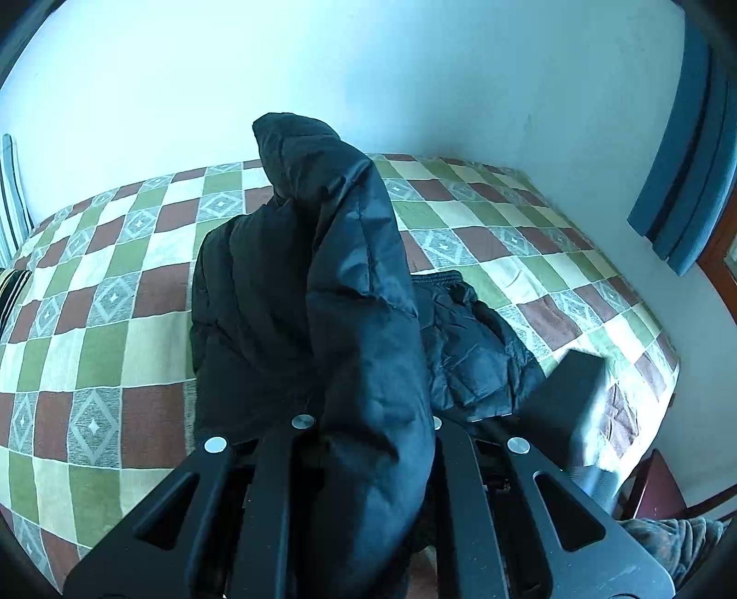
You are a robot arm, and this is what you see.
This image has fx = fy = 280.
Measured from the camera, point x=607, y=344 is 392 millimetres away.
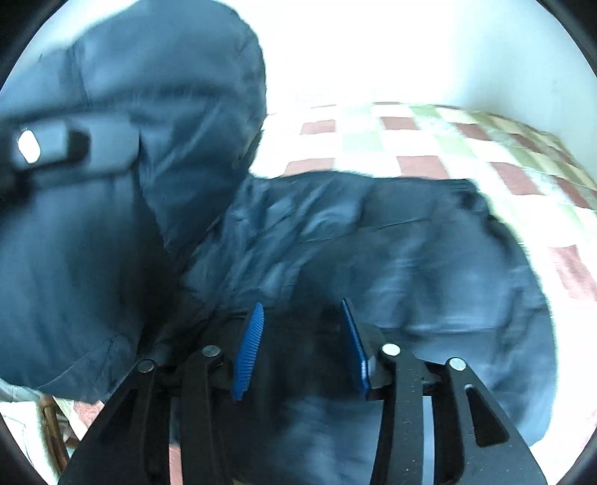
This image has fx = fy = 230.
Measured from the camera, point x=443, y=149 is 349 millimetres away.
